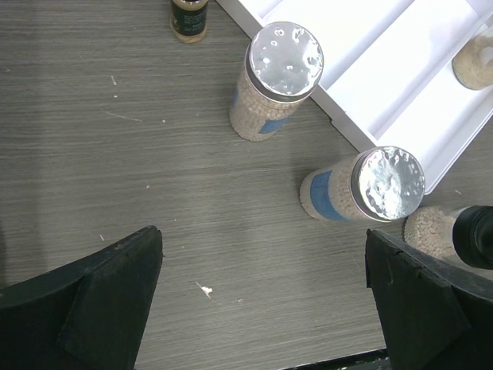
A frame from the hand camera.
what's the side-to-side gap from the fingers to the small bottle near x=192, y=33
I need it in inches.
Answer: 3.1 in left, more or less.
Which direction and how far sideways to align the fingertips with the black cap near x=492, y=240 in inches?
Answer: Something like 8.3 in right.
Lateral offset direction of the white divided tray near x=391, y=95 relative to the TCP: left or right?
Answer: Right for the white divided tray near x=391, y=95.
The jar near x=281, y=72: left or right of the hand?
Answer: Going by the photo, right.
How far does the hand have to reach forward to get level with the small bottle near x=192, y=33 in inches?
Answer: That'd be 11.1 in.
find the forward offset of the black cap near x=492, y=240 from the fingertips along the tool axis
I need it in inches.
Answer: Close to 3.4 in.
